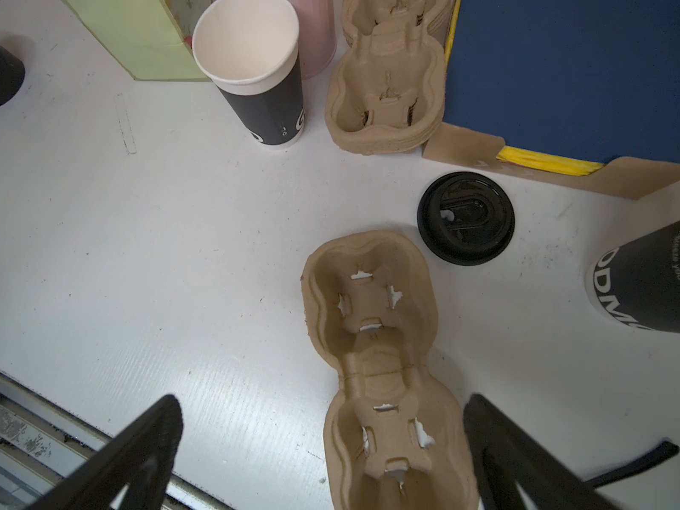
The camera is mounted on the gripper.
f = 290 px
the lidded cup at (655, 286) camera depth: 0.206 meters
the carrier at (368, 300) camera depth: 0.280 meters
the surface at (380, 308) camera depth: 0.278 meters
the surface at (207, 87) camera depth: 0.345 meters
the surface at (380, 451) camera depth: 0.254 meters
